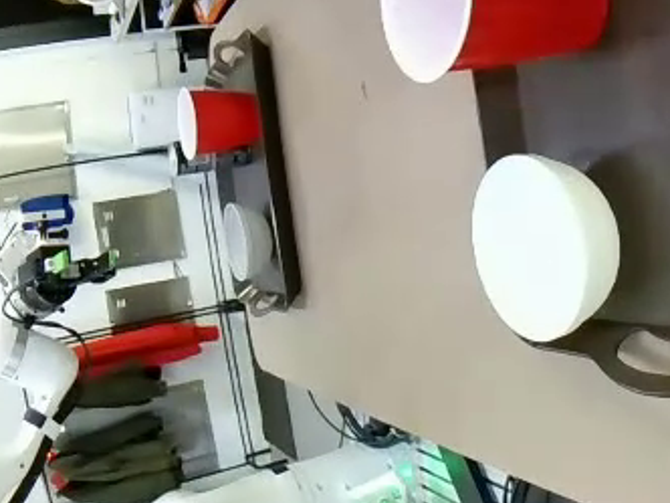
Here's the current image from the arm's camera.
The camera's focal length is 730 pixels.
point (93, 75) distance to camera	392.1 centimetres
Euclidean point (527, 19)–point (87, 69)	394.7 centimetres
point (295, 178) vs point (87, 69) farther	Point (87, 69)
